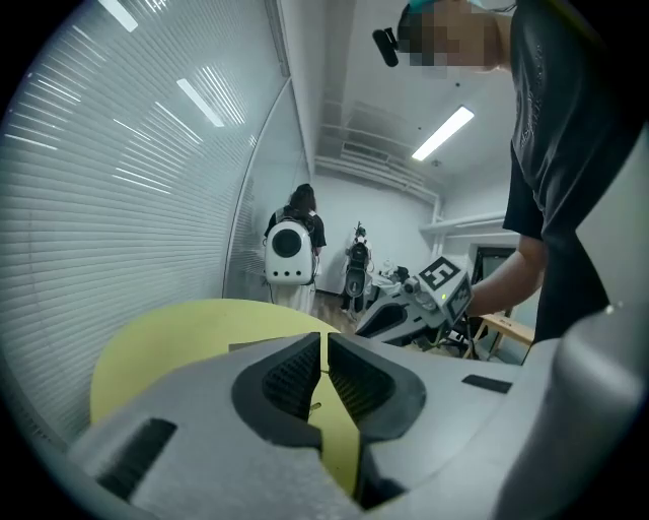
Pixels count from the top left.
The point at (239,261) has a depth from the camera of 1.07 meters.
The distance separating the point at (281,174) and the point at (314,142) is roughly 1.33 meters.
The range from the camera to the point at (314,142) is 2.19 meters.
